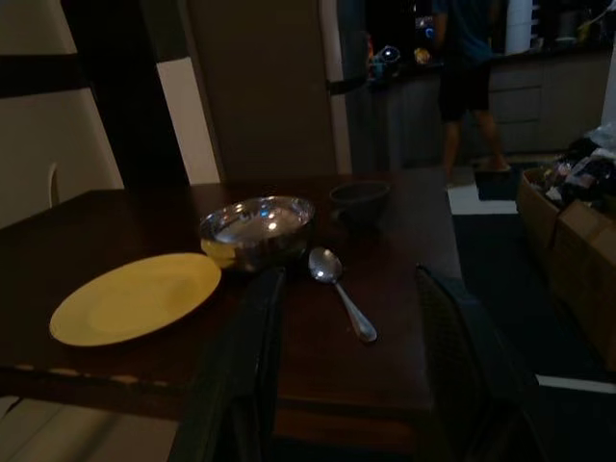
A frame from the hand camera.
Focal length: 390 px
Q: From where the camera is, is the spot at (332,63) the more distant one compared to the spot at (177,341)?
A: Yes.
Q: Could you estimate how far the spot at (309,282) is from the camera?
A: 48.4 cm.
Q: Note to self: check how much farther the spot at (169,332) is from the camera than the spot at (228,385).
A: 36.5 cm.
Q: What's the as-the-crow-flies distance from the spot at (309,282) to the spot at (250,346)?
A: 41.3 cm.
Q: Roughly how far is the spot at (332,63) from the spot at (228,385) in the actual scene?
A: 126.7 cm.
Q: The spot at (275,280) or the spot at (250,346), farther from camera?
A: The spot at (275,280).
